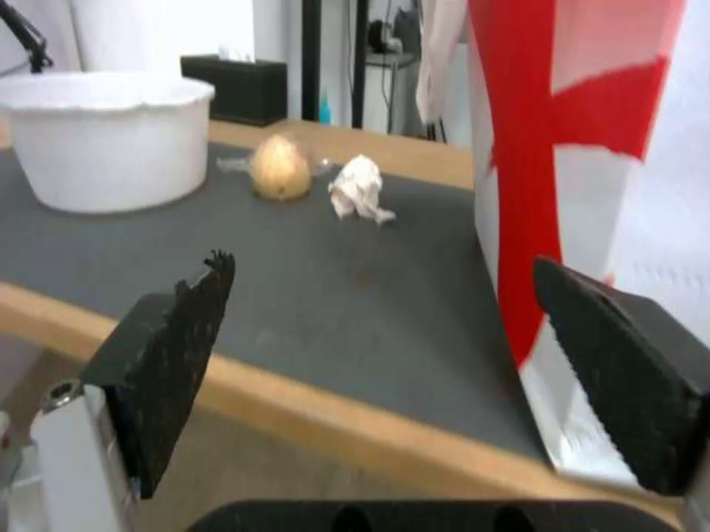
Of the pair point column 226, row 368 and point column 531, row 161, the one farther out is point column 226, row 368.
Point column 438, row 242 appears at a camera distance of 420 mm.
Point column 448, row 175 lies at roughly 620 mm from the camera.
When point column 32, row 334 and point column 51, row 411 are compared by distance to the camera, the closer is point column 51, row 411.
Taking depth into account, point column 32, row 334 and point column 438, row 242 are 389 mm apart.
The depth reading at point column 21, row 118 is 358 mm.
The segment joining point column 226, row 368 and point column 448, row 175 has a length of 474 mm.
